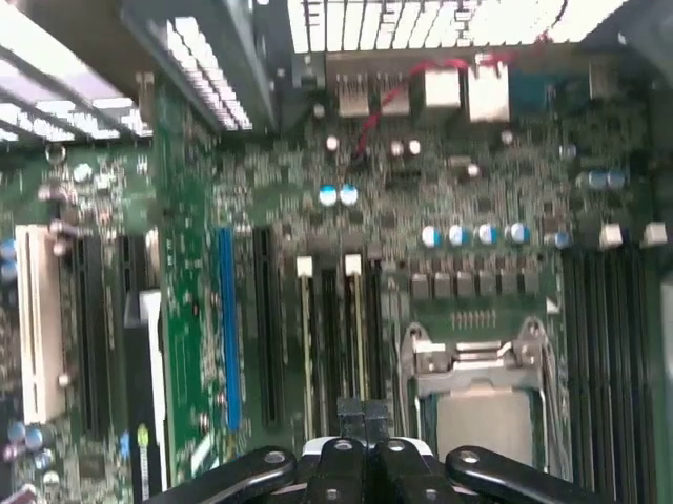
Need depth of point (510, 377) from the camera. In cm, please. 19 centimeters
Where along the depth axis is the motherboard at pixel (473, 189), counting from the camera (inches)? 8 inches
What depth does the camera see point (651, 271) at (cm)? 20 centimeters
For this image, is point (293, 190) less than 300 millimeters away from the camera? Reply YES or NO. YES
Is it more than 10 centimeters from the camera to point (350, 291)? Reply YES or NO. YES
